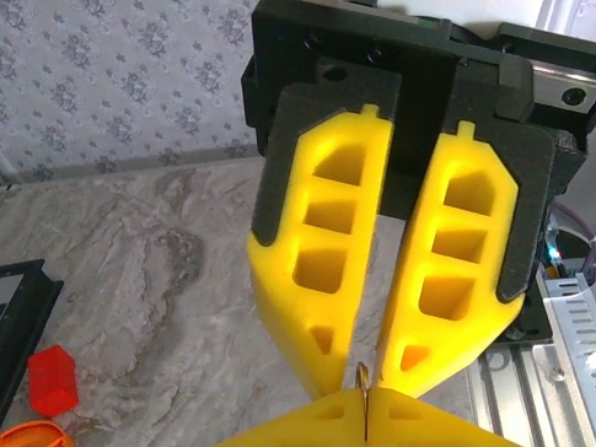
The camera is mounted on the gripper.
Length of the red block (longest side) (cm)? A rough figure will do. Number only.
6
